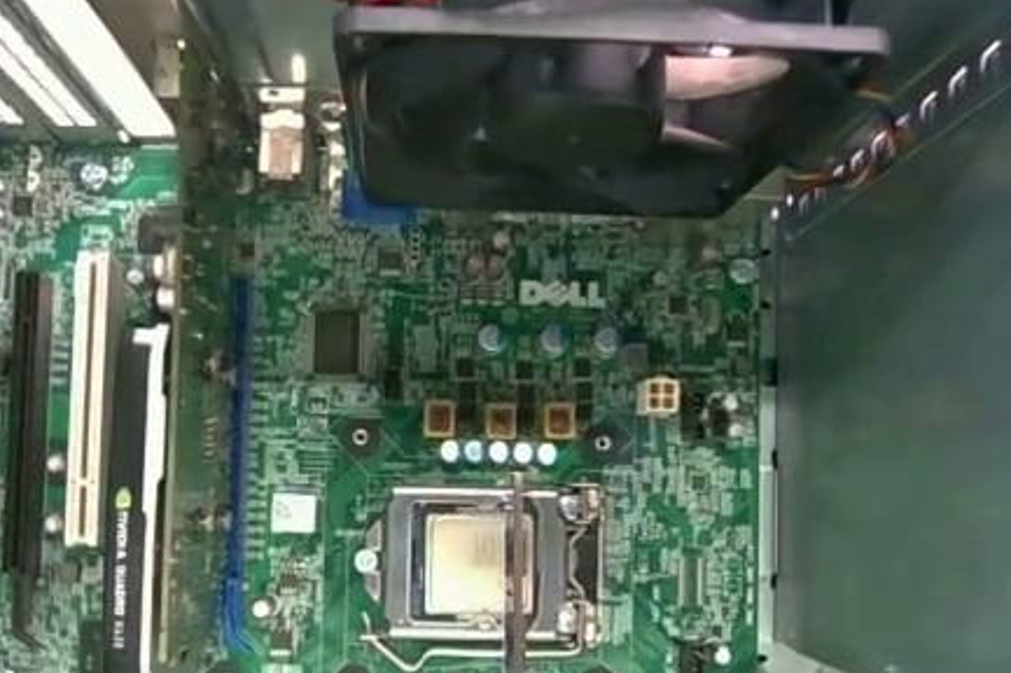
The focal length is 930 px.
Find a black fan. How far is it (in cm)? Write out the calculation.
Pixel: (638, 94)
Opposite edges: (350, 114), (860, 80)
Apparent span = sqrt((860 - 350)**2 + (114 - 80)**2) = 511 px
Physical span ~ 9.8 cm
Distance from the camera = focal length * physical span / apparent span = 930 * 9.8 / 511 = 17.8 cm
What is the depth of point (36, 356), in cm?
27.2
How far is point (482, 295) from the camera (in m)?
0.290
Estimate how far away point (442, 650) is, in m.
0.280
